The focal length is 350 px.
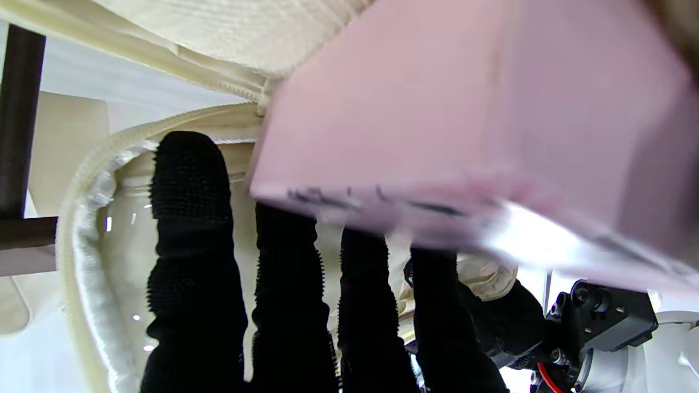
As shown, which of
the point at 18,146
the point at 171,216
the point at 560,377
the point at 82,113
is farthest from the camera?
the point at 82,113

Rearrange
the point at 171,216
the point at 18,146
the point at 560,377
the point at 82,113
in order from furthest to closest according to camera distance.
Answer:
the point at 82,113 > the point at 560,377 > the point at 18,146 > the point at 171,216

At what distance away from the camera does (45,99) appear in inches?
12.70

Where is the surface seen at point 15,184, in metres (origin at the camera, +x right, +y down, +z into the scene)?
(-0.160, -0.006, 0.165)

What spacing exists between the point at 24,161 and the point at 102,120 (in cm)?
23.0

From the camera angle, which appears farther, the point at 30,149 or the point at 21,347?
the point at 21,347

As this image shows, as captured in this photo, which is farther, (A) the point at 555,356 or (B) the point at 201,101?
(B) the point at 201,101

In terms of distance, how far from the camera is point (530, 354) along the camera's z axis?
230mm

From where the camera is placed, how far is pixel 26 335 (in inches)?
12.06

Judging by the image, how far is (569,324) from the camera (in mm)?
226

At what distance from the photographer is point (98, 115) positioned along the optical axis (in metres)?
0.359

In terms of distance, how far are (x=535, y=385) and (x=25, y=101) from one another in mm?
343

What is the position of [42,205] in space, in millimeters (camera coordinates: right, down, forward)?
(-289, 8, 326)

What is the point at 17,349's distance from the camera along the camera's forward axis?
0.303m

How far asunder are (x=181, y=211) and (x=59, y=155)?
350mm

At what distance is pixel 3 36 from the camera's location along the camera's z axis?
284mm

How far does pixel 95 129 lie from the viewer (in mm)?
360

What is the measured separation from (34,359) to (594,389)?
445 mm

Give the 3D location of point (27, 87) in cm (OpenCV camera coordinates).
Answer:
(-15.5, -5.2, 16.4)

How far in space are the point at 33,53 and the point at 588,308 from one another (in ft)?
1.077

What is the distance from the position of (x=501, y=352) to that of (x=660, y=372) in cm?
9.6

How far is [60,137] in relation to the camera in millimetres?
335

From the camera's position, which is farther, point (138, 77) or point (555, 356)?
point (138, 77)
